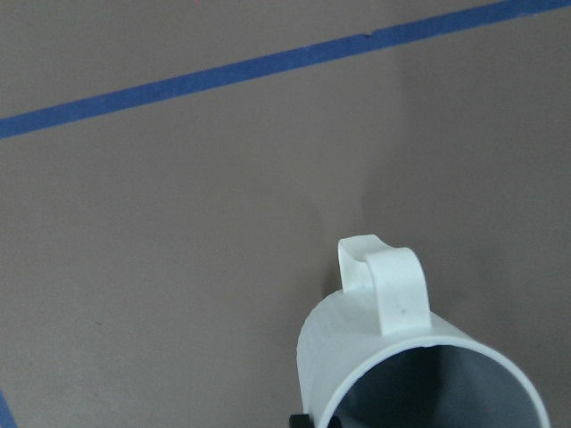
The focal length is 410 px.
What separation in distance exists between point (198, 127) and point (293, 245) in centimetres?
8.6

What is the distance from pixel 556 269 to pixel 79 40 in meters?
0.303

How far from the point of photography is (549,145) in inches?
9.38

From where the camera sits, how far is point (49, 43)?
213 mm

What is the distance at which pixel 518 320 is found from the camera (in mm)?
263

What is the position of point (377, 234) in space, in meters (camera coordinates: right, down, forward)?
(0.054, 0.010, 0.246)

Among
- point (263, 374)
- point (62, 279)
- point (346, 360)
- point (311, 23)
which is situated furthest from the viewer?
point (263, 374)

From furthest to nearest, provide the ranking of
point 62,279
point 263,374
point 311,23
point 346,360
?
point 263,374 → point 62,279 → point 311,23 → point 346,360

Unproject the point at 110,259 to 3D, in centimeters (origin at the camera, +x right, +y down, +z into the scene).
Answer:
(-10.2, 2.5, 24.1)

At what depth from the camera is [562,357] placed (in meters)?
0.270

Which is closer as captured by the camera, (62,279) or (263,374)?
(62,279)

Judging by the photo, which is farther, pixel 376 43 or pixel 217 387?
pixel 217 387

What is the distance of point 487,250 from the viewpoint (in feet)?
0.823

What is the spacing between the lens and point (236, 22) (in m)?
0.216

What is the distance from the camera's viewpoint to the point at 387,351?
6.30 inches

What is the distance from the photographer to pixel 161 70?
0.719 ft

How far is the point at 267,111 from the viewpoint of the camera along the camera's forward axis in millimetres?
227

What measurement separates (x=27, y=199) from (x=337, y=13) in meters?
0.197

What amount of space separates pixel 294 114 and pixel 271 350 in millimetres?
144

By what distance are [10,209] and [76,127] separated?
0.199 ft

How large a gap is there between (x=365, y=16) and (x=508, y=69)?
0.279 ft

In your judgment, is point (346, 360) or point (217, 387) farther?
point (217, 387)

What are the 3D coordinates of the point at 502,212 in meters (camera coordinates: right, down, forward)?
(0.129, -0.002, 0.246)
